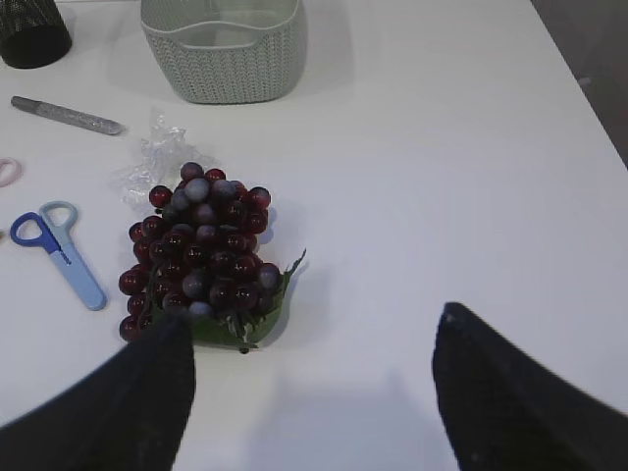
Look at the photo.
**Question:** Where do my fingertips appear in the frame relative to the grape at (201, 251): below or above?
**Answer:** below

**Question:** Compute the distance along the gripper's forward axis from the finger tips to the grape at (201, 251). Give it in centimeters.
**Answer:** 19.9 cm

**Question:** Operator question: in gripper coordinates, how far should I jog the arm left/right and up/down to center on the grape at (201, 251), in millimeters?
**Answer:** left by 73 mm, down by 88 mm

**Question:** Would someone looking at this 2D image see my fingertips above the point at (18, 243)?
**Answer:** no

